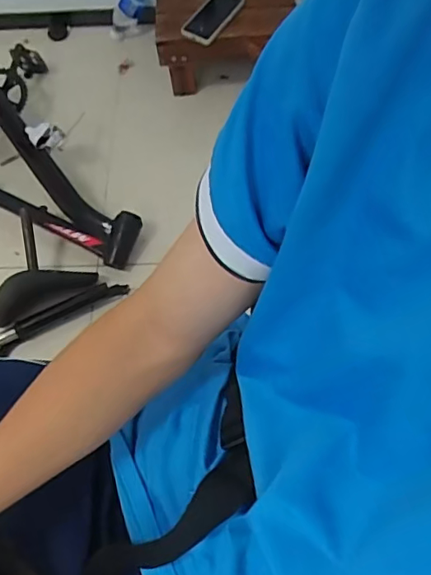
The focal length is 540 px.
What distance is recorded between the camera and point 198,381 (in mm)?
449

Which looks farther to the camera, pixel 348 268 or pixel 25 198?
pixel 25 198

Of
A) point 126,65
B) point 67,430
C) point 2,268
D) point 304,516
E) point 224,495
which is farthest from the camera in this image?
point 126,65

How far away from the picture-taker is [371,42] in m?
0.22

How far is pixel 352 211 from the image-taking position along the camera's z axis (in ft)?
0.81

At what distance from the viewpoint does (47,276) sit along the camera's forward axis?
107.5cm

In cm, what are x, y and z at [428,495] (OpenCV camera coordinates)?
(10.7, 10.4, 26.7)

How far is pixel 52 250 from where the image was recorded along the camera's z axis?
1.20m

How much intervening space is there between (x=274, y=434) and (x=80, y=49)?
1401 millimetres

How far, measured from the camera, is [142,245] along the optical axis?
1.21m

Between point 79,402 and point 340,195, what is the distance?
0.838ft

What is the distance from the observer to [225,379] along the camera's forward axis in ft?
1.43

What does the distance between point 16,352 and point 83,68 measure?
794mm

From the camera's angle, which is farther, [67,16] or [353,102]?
[67,16]

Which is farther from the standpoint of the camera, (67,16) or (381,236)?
(67,16)

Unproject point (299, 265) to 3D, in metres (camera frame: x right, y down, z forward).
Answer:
(0.045, -0.012, 0.283)

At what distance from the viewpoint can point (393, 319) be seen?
0.860 ft

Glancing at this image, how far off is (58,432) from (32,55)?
122.8 cm

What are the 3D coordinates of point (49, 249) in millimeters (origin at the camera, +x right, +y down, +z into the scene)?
(-367, -85, 1194)

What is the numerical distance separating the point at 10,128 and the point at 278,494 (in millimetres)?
1183

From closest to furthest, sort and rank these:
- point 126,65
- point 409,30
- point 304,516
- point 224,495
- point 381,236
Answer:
point 409,30 → point 381,236 → point 304,516 → point 224,495 → point 126,65

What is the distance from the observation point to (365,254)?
0.25 m

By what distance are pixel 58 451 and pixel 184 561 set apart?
0.399 feet
